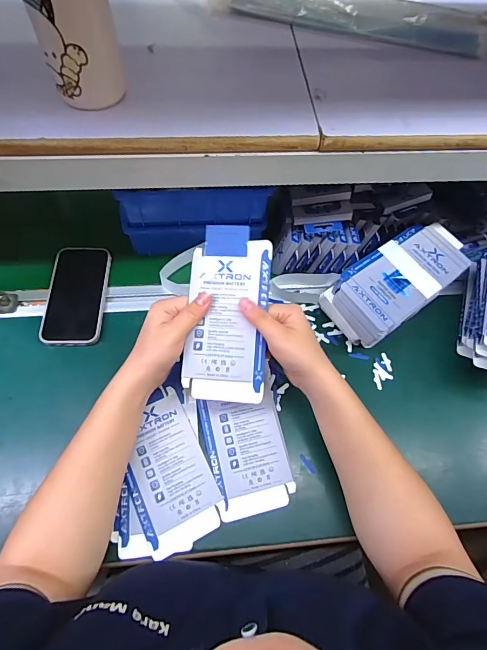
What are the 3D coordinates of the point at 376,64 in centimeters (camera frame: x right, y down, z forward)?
(14.7, -28.8, 42.2)

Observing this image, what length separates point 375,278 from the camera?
0.479 m

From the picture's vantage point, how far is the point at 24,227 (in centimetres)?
75.3

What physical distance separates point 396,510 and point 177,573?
0.694ft

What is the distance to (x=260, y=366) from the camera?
0.408 meters

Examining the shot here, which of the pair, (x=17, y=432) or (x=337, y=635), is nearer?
(x=337, y=635)

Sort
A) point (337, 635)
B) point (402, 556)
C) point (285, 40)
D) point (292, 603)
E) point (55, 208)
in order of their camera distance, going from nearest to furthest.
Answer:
point (337, 635) → point (292, 603) → point (402, 556) → point (285, 40) → point (55, 208)

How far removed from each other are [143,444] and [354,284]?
0.316 meters

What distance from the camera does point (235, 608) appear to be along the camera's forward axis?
0.919ft

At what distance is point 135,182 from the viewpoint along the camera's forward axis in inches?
16.49

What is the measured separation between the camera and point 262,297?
415mm

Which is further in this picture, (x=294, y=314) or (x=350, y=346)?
(x=350, y=346)

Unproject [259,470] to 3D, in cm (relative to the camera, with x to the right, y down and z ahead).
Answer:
(1.9, 16.7, 43.8)

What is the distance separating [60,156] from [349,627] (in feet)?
1.462

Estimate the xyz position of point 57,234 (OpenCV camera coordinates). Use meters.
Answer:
(-0.393, -0.190, 0.805)

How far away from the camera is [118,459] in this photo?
1.286 ft

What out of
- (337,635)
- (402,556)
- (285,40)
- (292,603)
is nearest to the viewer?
(337,635)

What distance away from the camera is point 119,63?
350mm

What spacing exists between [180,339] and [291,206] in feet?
0.742

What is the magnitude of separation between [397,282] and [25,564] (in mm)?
484

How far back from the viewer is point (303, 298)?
21.55 inches

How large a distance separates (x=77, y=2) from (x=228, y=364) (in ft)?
1.077
